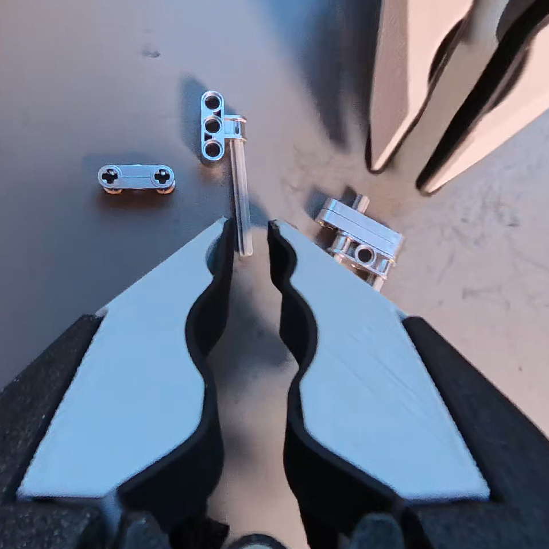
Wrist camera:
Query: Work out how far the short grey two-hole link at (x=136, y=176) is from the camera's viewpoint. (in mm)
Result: 144mm.
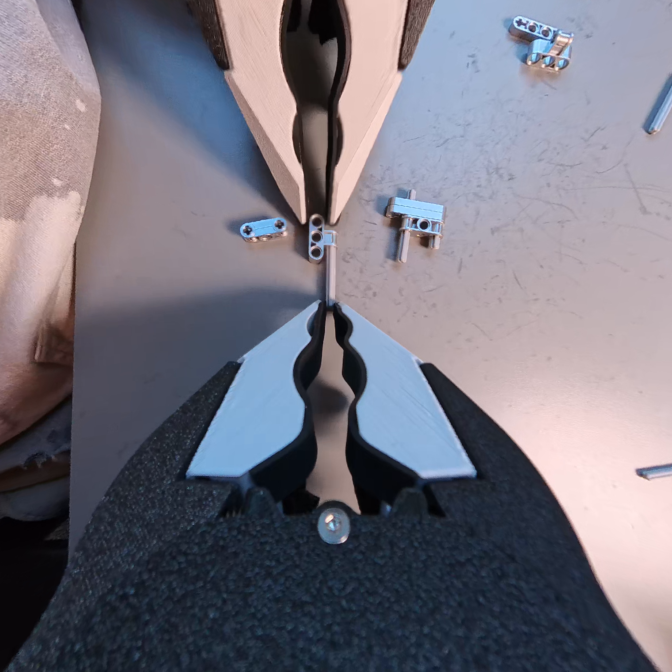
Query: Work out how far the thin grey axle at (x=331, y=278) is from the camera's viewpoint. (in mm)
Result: 152mm.
